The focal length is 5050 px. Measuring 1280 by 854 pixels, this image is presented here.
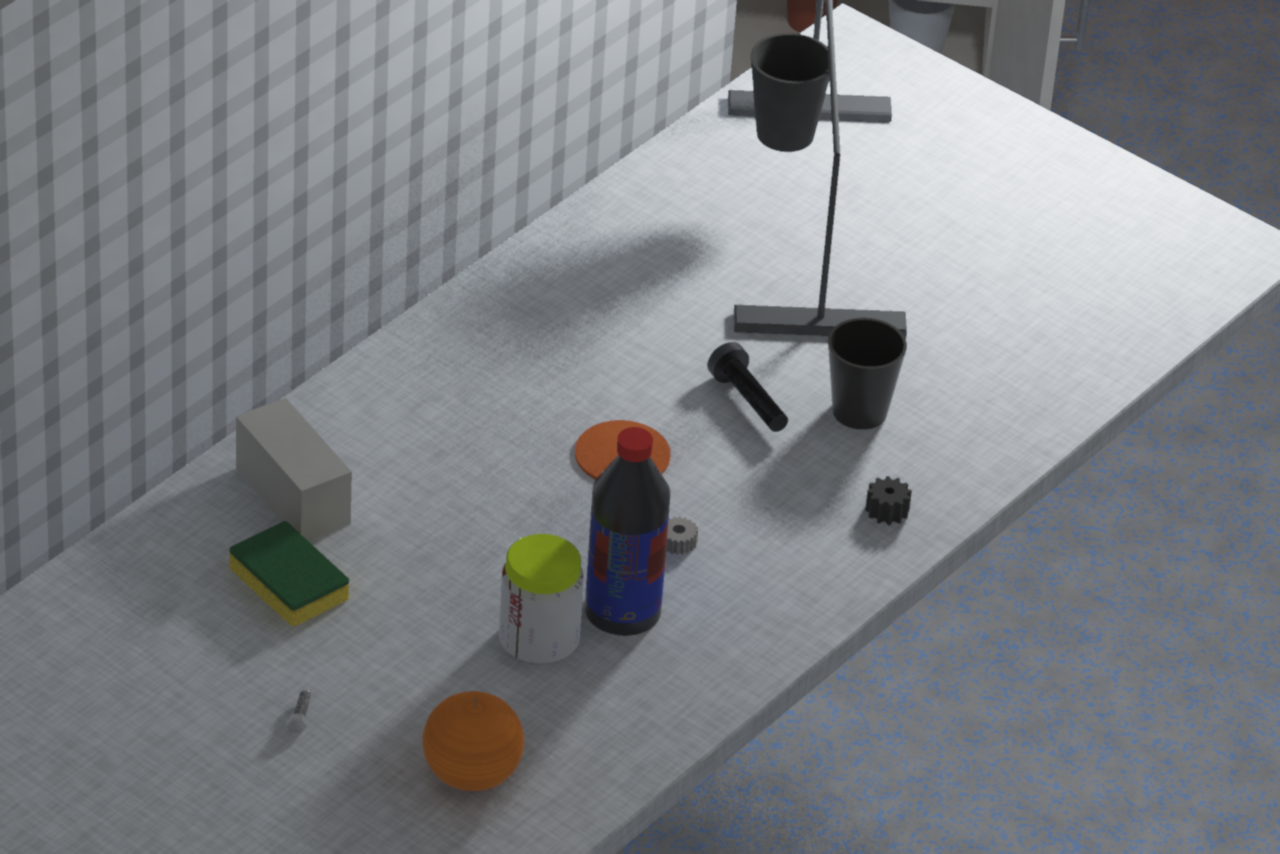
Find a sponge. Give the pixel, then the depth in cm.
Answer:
(289, 573), 435.4 cm

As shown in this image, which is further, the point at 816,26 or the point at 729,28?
the point at 729,28

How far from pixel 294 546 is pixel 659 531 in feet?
1.080

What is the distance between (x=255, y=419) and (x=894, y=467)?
57.7 centimetres

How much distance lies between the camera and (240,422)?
4447mm

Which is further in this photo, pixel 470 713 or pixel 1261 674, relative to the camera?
pixel 1261 674

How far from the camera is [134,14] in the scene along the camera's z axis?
4.359 metres

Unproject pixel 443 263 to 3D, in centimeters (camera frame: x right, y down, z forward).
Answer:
(-19.3, -16.1, 496.7)

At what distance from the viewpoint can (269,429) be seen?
14.566 ft

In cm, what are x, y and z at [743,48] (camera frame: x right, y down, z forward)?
(13.4, -49.0, 653.3)

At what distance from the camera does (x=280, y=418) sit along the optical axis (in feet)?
14.606

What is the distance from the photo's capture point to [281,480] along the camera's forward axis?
4411 millimetres

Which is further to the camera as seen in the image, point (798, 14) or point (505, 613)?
point (798, 14)

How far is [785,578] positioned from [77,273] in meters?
0.683

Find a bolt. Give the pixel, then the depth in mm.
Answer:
(299, 714), 4238 mm

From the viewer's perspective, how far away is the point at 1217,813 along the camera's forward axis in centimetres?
553.8

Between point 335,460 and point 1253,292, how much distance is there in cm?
92.6

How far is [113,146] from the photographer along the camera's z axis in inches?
174.22

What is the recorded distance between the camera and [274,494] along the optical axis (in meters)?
4.435
